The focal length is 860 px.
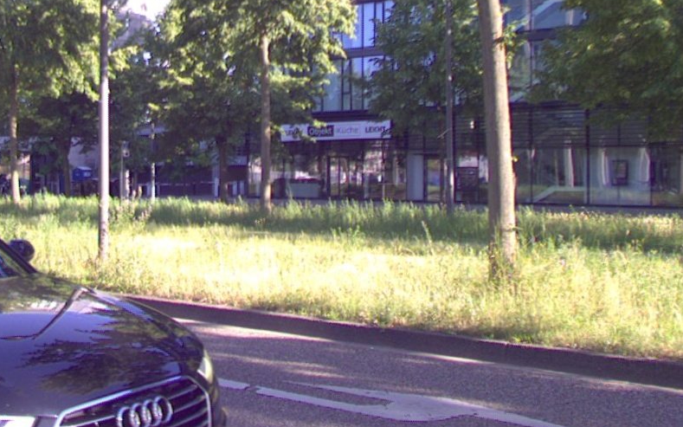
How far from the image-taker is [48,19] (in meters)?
25.6

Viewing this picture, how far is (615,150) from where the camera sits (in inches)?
1730

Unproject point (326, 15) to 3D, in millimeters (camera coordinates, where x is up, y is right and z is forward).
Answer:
(5537, -441, 24998)

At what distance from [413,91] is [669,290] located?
24470 mm

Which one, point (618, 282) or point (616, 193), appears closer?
point (618, 282)

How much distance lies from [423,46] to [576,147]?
1855cm

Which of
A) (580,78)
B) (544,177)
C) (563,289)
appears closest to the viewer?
(563,289)

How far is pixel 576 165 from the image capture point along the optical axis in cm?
4760

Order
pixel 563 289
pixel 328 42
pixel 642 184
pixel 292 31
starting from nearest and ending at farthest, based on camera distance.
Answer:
pixel 563 289 < pixel 292 31 < pixel 328 42 < pixel 642 184

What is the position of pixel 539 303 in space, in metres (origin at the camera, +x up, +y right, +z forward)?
(-0.70, 1.56, 7.70)

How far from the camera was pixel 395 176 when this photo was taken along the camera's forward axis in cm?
5195

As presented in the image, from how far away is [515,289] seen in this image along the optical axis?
27.1 feet

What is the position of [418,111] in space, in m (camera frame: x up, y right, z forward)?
(3.54, 2.59, 31.83)

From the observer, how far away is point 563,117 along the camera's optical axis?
4766 centimetres

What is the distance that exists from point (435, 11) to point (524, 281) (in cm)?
2498

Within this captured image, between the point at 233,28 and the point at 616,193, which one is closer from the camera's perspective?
the point at 233,28

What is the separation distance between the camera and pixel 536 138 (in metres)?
45.3

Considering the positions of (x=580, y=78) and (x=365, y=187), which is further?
(x=365, y=187)

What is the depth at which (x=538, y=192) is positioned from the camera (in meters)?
48.5

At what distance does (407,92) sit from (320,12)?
24.7 ft

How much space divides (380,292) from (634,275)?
7.20 feet

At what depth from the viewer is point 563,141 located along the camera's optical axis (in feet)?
157

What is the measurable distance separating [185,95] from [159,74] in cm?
172
